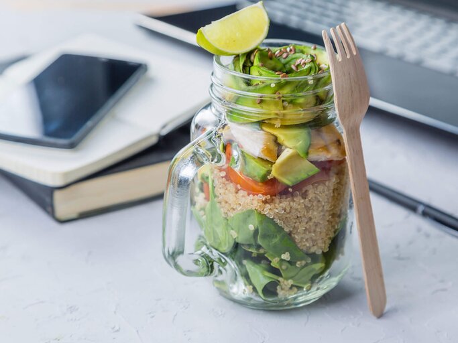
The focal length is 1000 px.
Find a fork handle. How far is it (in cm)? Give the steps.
Position in the image: (365, 224)
Opposite edges: (351, 130), (378, 317)
Size in the image = √((378 - 351)² + (317 - 130)²) = 189 px
Real size ≈ 9.8 cm
Distance from the camera = focal length · real size / size in the image = 1000 · 9.8 / 189 = 51.9 cm
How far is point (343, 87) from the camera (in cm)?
49.8
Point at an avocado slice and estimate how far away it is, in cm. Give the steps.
Position in the image: (291, 136)
Opposite edges: (261, 124), (309, 145)
Size in the image = √((309 - 261)² + (145 - 124)²) = 52 px
Real size ≈ 2.6 cm
Distance from the camera = focal length · real size / size in the image = 1000 · 2.6 / 52 = 50.0 cm
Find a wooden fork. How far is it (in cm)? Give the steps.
Position in the image: (352, 139)
Opposite edges: (340, 25), (378, 316)
Size in the image = √((378 - 340)² + (316 - 25)²) = 293 px
Real size ≈ 15.0 cm
Distance from the camera = focal length · real size / size in the image = 1000 · 15.0 / 293 = 51.2 cm
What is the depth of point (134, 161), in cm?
65.2
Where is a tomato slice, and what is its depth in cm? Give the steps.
Position in the image: (251, 183)
Opposite edges: (226, 162), (277, 193)
Size in the image = √((277 - 226)² + (193 - 162)²) = 60 px
Real size ≈ 3.1 cm
Distance from the camera = focal length · real size / size in the image = 1000 · 3.1 / 60 = 51.7 cm
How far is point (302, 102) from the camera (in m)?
0.50
